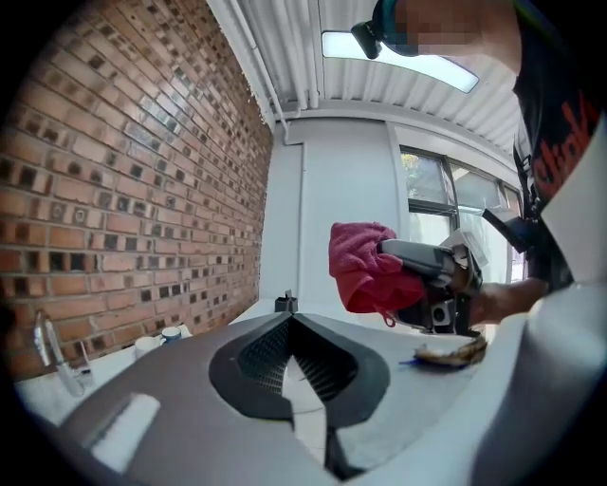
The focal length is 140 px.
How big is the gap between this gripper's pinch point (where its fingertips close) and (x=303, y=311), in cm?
99.9

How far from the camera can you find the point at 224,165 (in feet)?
2.389

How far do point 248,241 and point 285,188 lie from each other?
2.067 feet

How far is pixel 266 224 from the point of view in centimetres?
134.1

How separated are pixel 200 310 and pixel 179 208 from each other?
51.3 centimetres

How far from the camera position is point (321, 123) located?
1.351 meters

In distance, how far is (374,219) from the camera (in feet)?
3.993

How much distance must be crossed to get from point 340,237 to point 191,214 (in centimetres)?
68.7

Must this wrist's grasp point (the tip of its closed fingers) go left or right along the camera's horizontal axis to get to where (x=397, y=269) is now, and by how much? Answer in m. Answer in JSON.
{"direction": "right", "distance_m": 0.093}

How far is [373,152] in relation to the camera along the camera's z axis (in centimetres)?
125.5

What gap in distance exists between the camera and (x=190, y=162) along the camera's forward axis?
49.4 centimetres

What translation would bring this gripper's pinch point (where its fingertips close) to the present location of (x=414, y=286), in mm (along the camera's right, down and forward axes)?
(110, -5, 20)

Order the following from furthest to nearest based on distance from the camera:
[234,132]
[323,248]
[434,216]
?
[434,216] → [323,248] → [234,132]

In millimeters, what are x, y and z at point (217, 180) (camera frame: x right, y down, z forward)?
(-495, -345, 697)

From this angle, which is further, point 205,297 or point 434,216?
point 434,216

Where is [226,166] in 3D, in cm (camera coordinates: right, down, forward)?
(-48.2, -45.9, 74.8)

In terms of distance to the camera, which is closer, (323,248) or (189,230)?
(189,230)

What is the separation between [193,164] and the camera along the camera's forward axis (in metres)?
0.513

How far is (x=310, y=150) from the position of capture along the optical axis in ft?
4.381

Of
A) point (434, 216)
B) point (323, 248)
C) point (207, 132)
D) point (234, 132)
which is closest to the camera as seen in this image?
point (207, 132)

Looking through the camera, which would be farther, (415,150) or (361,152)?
(415,150)

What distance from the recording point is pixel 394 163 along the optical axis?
3.942 ft

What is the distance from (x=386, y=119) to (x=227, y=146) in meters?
1.669

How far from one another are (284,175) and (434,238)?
189.7 centimetres

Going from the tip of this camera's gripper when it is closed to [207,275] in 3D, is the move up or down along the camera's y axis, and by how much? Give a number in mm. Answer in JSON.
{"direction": "down", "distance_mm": 127}

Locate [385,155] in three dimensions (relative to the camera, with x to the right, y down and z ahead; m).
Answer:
(0.825, -0.898, 1.236)

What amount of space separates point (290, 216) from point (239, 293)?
792 mm
